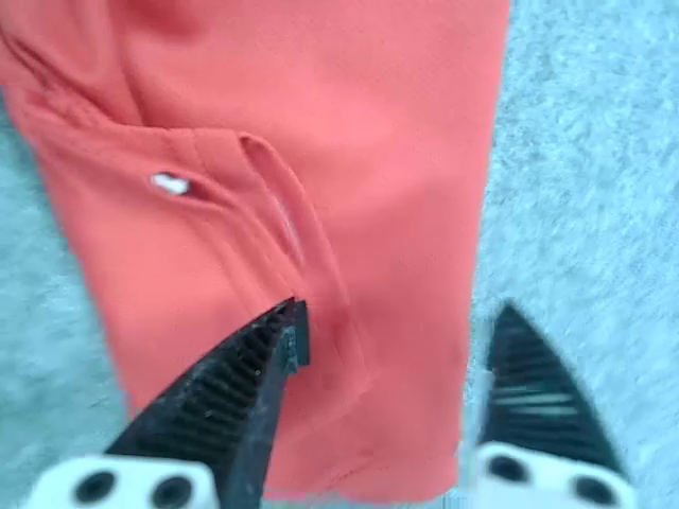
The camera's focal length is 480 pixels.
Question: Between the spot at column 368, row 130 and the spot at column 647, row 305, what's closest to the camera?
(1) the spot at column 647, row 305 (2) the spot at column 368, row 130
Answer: 2

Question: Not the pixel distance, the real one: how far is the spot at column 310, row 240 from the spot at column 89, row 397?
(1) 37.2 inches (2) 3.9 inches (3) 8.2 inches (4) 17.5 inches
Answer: 2

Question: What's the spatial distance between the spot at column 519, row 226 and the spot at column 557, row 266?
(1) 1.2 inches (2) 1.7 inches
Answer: 1

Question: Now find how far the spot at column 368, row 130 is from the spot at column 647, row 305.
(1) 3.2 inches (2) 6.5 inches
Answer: 2

